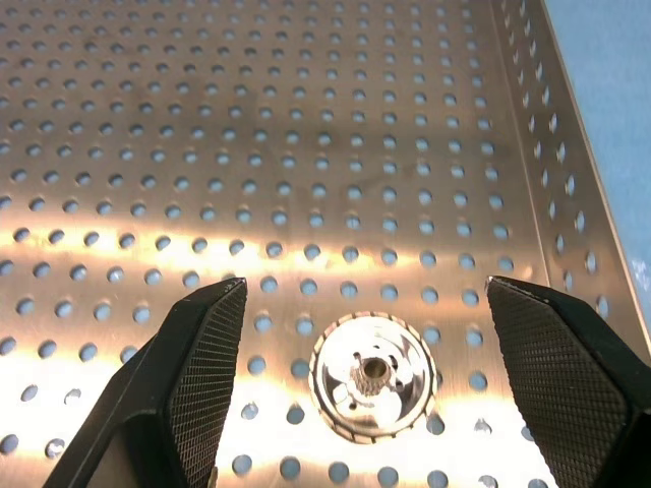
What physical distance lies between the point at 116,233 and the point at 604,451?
0.699ft

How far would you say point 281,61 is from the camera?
26.5 cm

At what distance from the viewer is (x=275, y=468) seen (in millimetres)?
165

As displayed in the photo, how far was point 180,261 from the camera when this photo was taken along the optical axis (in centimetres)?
20.3

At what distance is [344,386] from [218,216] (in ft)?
0.36

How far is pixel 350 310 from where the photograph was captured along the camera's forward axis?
0.19 meters

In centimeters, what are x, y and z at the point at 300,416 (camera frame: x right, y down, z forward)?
(-0.8, 7.4, 17.2)

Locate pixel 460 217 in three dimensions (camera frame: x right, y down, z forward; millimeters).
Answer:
(76, -15, 217)

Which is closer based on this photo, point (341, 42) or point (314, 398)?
point (314, 398)

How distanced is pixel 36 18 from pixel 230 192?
21.0 centimetres

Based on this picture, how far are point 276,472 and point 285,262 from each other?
94 millimetres

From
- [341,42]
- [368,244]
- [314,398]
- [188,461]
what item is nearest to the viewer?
[188,461]

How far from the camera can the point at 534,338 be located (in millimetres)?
81

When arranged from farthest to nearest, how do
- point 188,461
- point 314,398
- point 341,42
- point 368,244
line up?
point 341,42 → point 368,244 → point 314,398 → point 188,461

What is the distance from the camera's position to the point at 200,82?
0.840 feet

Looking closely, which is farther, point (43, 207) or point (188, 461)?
point (43, 207)

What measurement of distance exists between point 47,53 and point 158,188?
14.3 centimetres

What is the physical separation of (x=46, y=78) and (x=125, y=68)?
0.163 ft

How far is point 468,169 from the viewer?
0.756 ft

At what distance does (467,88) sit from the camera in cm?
25.8

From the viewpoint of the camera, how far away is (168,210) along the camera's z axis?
218 mm

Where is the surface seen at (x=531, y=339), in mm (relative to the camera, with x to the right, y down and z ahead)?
(44, 20, 83)

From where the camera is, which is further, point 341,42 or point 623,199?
point 341,42
